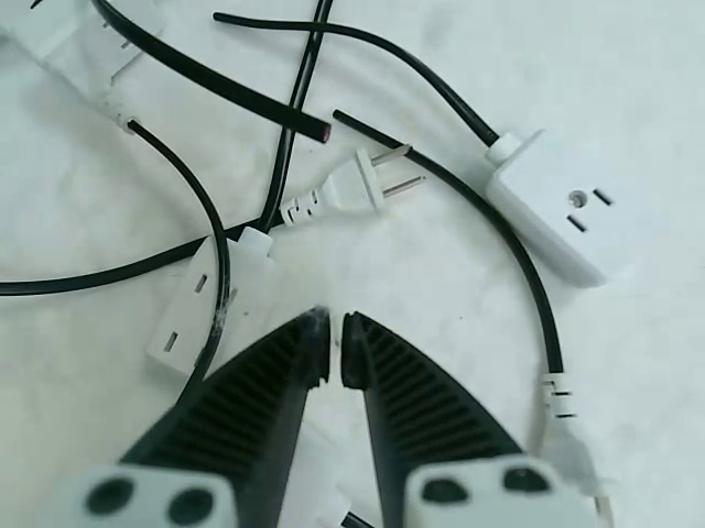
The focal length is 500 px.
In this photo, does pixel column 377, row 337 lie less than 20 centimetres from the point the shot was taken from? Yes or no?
Yes.
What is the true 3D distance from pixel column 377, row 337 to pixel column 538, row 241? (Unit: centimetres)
7.2 centimetres.
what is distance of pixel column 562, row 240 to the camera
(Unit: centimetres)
15.4 centimetres.
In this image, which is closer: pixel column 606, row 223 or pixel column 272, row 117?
Pixel column 272, row 117.
